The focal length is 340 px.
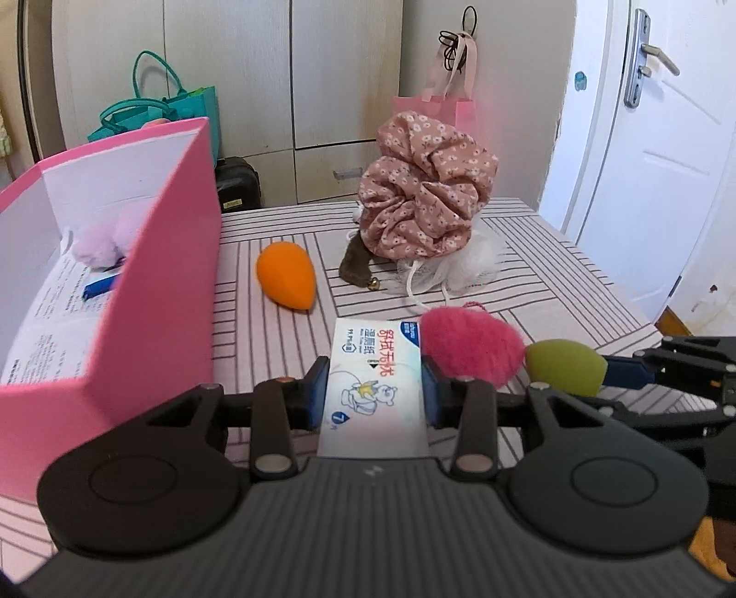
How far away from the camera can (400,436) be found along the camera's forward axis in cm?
11.8

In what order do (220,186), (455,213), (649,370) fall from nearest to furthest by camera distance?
(649,370), (455,213), (220,186)

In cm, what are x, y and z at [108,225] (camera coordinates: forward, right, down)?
(22.1, -21.8, -4.8)

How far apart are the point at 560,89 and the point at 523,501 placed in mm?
620

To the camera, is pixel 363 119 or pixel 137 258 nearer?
pixel 137 258

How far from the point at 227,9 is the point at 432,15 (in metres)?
0.564

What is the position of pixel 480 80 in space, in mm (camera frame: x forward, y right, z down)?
(641, 242, -451)

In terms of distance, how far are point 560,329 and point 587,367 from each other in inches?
3.63

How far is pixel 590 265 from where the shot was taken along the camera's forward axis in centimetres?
30.8

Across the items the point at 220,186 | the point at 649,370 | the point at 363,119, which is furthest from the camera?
the point at 363,119

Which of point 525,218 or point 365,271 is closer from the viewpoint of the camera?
point 365,271

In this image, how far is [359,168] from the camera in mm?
1112

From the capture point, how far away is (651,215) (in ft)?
2.223

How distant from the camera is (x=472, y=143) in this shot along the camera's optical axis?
0.728ft

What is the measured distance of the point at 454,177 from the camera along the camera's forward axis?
218 millimetres

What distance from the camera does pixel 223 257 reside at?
0.279m

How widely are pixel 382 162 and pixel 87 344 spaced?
0.256m

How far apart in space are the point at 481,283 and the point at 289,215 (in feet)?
0.653

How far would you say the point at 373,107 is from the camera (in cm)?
99.2

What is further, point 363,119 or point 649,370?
point 363,119

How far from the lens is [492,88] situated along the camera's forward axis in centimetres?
61.3

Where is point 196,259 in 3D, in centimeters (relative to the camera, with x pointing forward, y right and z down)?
(18.7, -10.5, -1.5)

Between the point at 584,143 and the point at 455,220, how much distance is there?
0.501 metres
